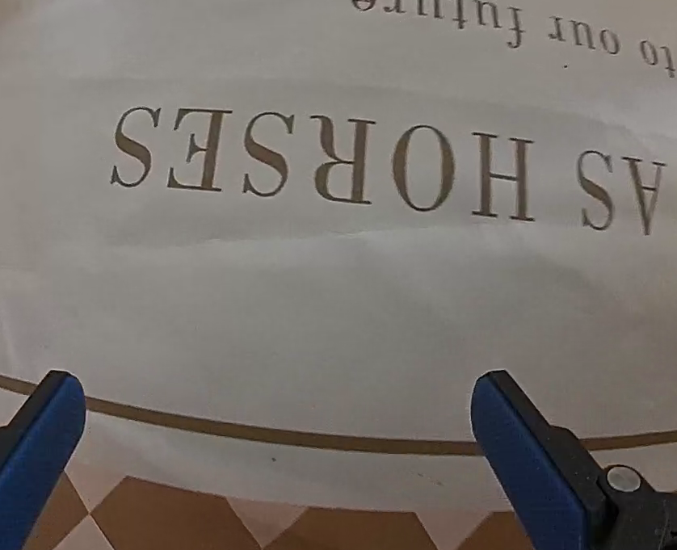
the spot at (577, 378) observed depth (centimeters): 15
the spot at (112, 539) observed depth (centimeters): 14
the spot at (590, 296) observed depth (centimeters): 15
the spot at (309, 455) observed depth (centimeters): 15
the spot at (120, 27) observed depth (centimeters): 15
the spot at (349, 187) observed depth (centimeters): 15
